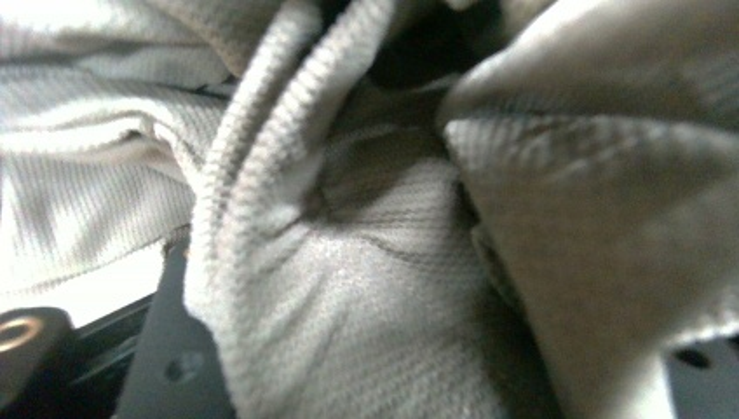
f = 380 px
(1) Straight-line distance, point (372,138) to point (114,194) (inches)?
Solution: about 2.9 inches
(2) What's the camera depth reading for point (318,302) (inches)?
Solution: about 2.6 inches
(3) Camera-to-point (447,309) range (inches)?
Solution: about 2.7 inches
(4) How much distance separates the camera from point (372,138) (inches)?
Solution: about 3.4 inches
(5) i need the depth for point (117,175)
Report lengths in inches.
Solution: about 4.0 inches
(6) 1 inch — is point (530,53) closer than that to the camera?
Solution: no
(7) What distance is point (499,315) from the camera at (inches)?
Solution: about 2.7 inches
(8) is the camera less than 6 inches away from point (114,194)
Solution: yes
